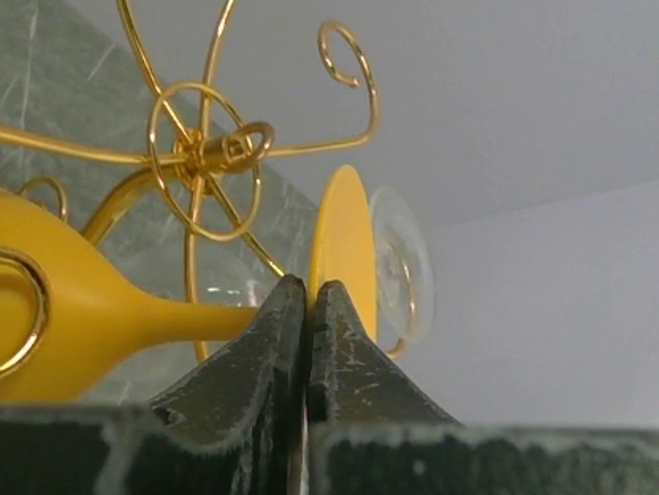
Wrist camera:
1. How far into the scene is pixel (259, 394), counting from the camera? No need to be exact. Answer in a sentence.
Pixel (259, 394) appears at a camera distance of 0.09 meters.
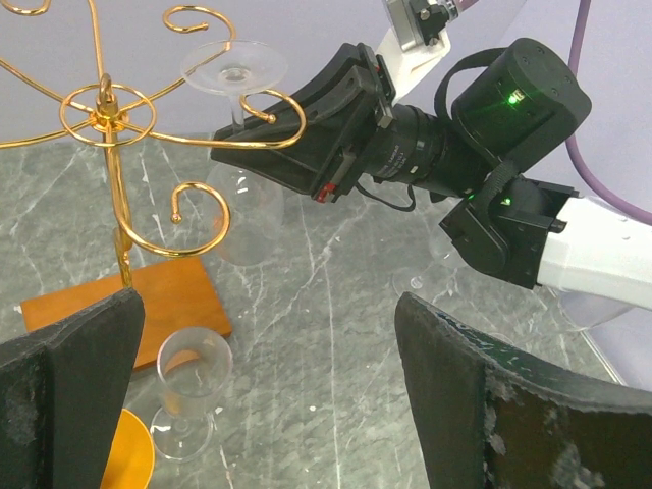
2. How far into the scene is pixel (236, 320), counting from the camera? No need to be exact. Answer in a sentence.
Pixel (236, 320) appears at a camera distance of 0.56 meters.
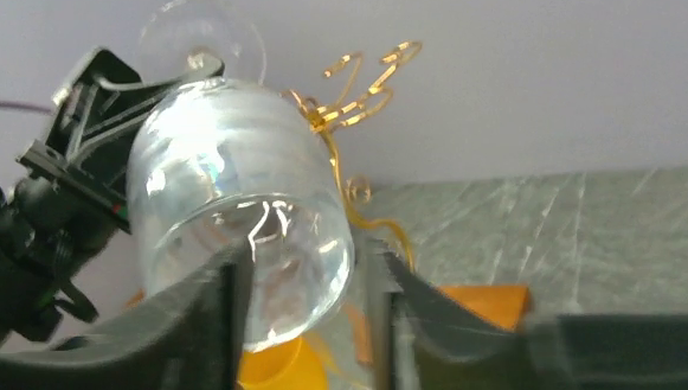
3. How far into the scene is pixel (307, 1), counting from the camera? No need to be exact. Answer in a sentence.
Pixel (307, 1) appears at a camera distance of 0.86 meters.
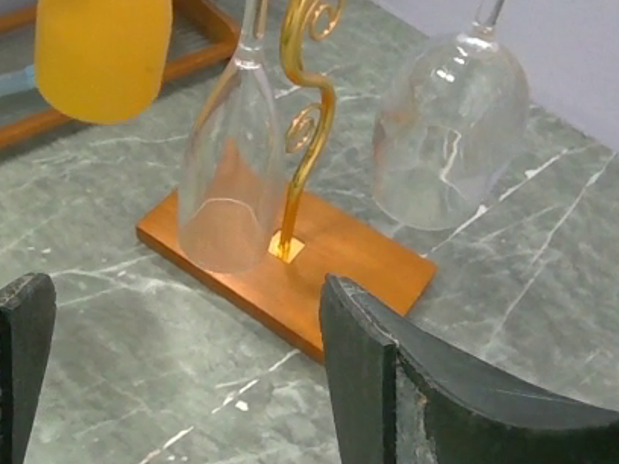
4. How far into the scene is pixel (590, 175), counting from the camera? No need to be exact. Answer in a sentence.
Pixel (590, 175) appears at a camera distance of 0.65 meters.
